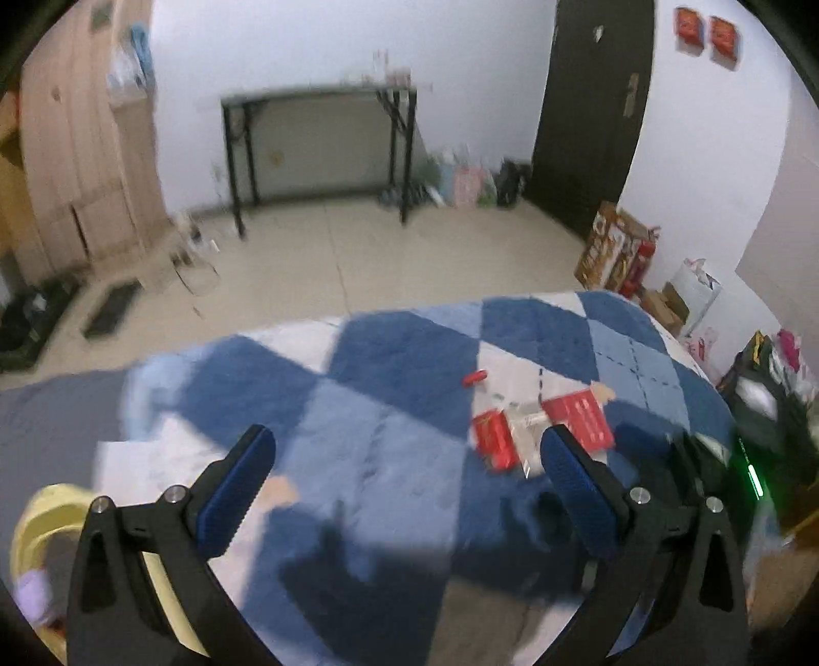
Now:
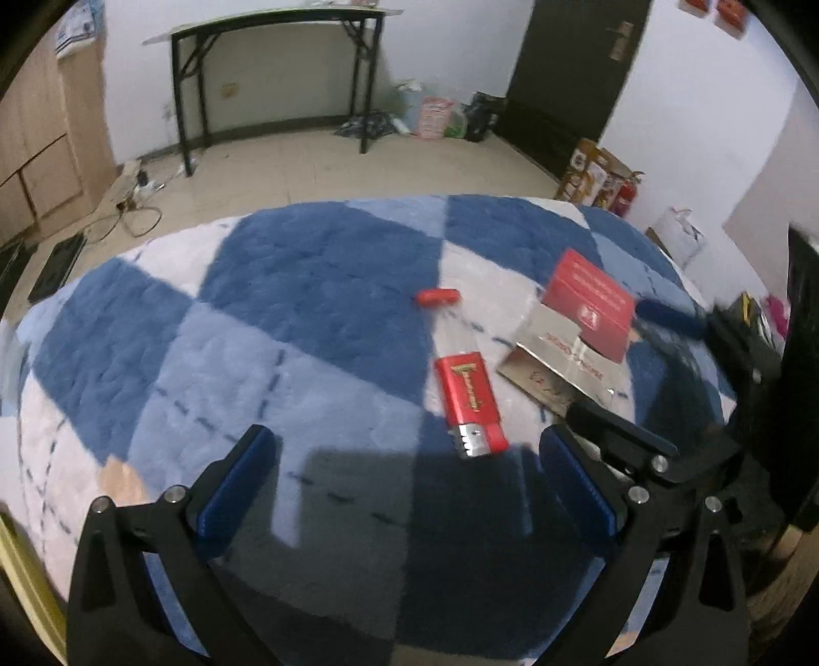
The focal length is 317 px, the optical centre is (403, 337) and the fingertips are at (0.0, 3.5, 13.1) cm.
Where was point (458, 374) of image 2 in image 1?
[487, 424]
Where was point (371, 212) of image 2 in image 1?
[431, 320]
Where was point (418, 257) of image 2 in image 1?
[464, 353]
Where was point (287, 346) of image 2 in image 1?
[388, 407]
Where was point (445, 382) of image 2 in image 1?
[480, 429]
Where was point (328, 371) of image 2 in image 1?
[414, 422]
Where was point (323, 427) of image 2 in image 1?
[413, 453]
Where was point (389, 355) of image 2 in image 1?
[448, 413]
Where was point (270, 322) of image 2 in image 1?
[376, 393]
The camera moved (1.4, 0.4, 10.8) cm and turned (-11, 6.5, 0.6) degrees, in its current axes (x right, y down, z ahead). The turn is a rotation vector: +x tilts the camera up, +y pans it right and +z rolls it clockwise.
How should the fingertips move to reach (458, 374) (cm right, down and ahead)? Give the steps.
Same point in image 1: (487, 424)
Lens distortion: too large to triangulate
Depth: about 13.6 cm
Right of the camera = (x - centre x) * depth / focal length = (458 - 403) * 13.6 / 317 = 2.4 cm
Down from the camera = (y - centre y) * depth / focal length = (374 - 337) * 13.6 / 317 = 1.6 cm
Offset = (right, down, depth) - fingertips = (2.4, 1.6, 13.6) - (0.0, 3.5, 13.1) = (2.4, -1.9, 0.5) cm
Between the fingers? maybe
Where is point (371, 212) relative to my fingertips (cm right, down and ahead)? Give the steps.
Same point in image 1: (431, 320)
Lens distortion: too large to triangulate
Depth: about 18.8 cm
Right of the camera: about -2.0 cm
Down from the camera: about -7.8 cm
Offset = (right, down, depth) - fingertips = (-2.0, -7.8, 18.8) - (0.0, 3.5, 13.1) = (-2.0, -11.3, 5.7) cm
Between the fingers? no
